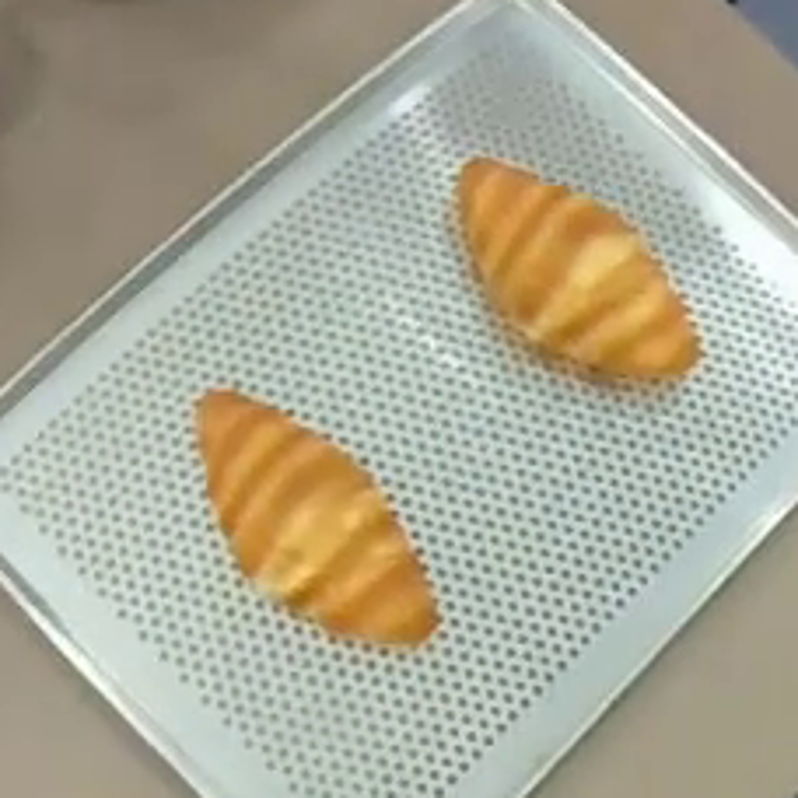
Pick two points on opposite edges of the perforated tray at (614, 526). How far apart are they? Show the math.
True size ≈ 31.1 cm
Edge pixels: (194, 221), (653, 657)
Apparent size = sqrt((653 - 194)^2 + (657 - 221)^2) = 633 px
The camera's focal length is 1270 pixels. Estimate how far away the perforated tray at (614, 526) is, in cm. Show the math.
Distance from the camera = focal length * true size / apparent size = 1270 * 31.1 / 633 = 62.4 cm
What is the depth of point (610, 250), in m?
0.58
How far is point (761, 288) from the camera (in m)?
0.64
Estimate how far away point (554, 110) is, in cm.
64.1
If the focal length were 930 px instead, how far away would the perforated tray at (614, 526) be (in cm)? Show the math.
Distance from the camera = focal length * true size / apparent size = 930 * 31.1 / 633 = 45.7 cm
